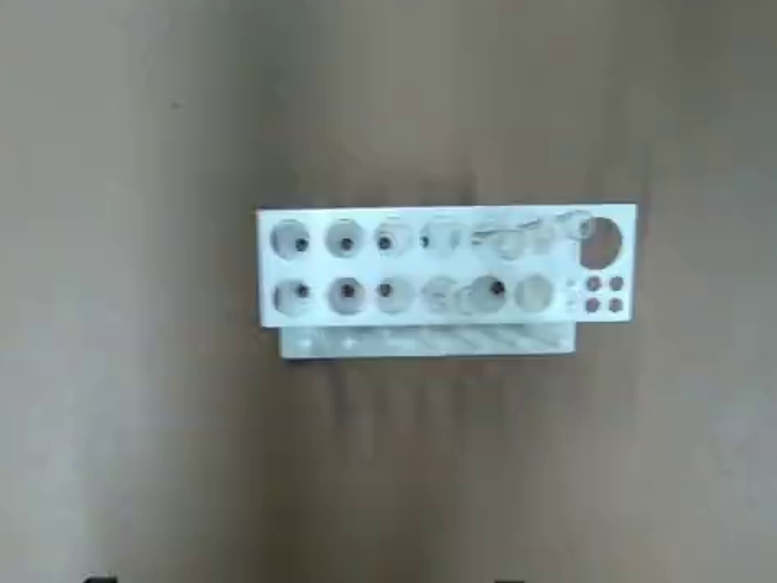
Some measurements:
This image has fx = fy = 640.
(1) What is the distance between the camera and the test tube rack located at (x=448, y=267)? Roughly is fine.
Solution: Roughly 15 in.
